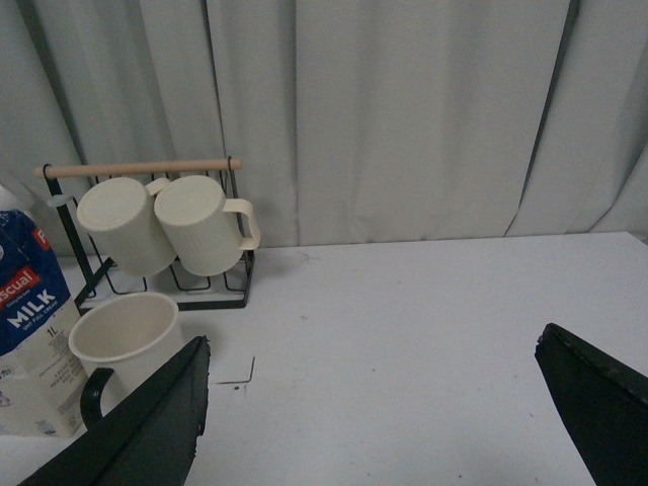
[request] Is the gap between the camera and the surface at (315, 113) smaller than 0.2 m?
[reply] No.
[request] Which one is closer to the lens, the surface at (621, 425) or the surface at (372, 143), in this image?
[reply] The surface at (621, 425).
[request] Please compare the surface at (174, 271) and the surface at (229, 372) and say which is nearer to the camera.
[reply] The surface at (229, 372).
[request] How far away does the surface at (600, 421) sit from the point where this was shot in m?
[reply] 0.079 m.
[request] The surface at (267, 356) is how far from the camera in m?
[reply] 0.455 m.
